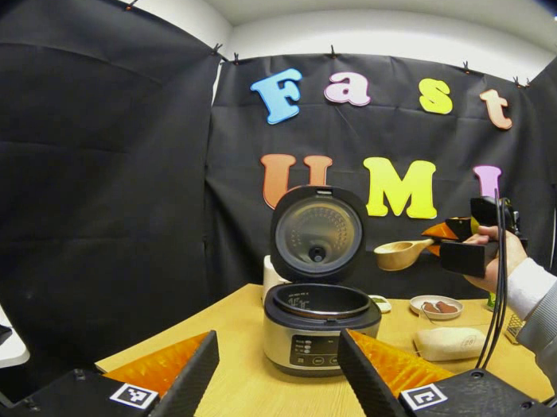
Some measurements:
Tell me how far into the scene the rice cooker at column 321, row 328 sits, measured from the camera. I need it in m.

Approx. 0.343 metres

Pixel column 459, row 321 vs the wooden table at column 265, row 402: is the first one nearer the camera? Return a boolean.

False

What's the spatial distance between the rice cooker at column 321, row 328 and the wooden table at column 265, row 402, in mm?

Approx. 169 millimetres

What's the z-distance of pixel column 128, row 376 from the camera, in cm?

Approx. 7.4 centimetres

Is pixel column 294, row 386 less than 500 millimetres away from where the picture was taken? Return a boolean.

True

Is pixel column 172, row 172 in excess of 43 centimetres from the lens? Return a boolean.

True

